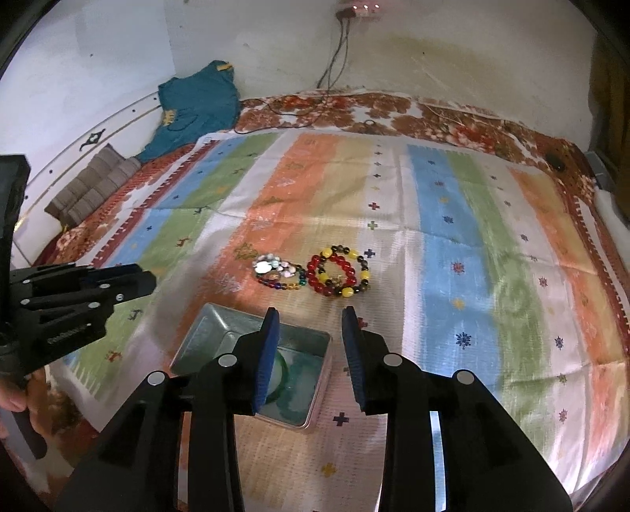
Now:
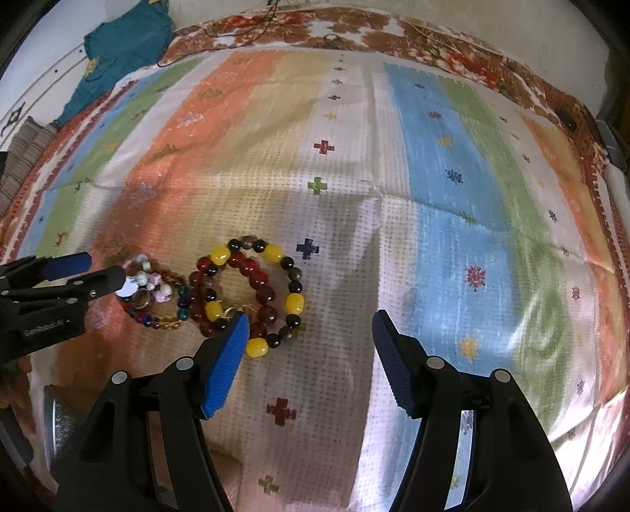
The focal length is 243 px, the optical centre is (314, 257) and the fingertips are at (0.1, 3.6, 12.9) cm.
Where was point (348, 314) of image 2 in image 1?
[391, 281]
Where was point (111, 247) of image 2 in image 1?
[243, 249]
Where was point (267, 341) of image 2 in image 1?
[353, 289]
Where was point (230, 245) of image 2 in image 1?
[332, 248]
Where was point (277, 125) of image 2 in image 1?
[346, 192]
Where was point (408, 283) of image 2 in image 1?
[419, 269]
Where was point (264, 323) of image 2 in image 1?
[350, 282]
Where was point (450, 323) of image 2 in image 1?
[445, 290]
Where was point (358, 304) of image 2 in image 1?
[395, 277]
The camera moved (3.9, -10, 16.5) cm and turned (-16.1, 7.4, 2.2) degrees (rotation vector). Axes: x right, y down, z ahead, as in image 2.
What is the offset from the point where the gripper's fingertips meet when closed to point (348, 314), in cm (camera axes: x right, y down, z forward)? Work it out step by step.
In image 1: (391, 281)
Lens distortion: small
Without the rotation = (391, 281) rotated by (16.1, -7.4, -2.2) degrees = (358, 210)
Parallax in y = 210 - 314 = -104 px
Pixels from centre = 210 - 257 = -47 px
Depth = (focal length * move down - pixels from centre * move ahead) / parallax = (243 * (-10) - (-47) * 16.5) / (-104) = (-2430 - (-775.5)) / (-104) = -1654.5 / (-104) = 15.9 cm
Right of the camera = (x - centre x) * depth / focal length = (348 - 314) * 15.9 / 243 = 2.2 cm
Down from the camera = (y - centre y) * depth / focal length = (314 - 257) * 15.9 / 243 = 3.7 cm
From the fingertips = (right, down, depth) - fingertips = (2.2, 3.7, 15.9) - (0.1, 3.6, 12.9) = (2.1, 0.1, 3.0) cm
Between the fingers? no
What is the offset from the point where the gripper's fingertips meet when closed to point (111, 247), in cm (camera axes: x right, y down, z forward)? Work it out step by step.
In image 1: (243, 249)
Lens distortion: too large to triangulate
Estimated depth ≈ 18.0 cm
Right of the camera ≈ -20.5 cm
Down from the camera ≈ -1.0 cm
From the fingertips = (right, down, depth) - fingertips = (-20.5, -1.0, 18.0) - (0.1, 3.6, 12.9) = (-20.6, -4.6, 5.1) cm
Between the fingers? no
